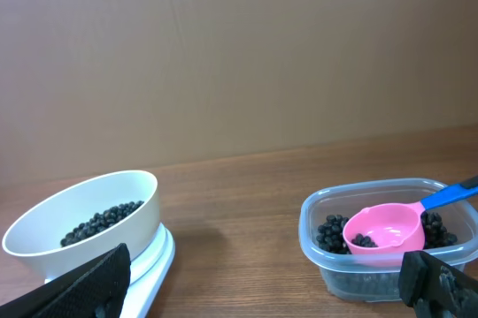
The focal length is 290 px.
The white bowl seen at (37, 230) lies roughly 386 mm from the fingertips.
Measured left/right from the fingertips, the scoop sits 118 mm right.
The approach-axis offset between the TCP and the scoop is 165 mm.
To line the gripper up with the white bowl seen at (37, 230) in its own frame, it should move 287 mm left and 155 mm down.
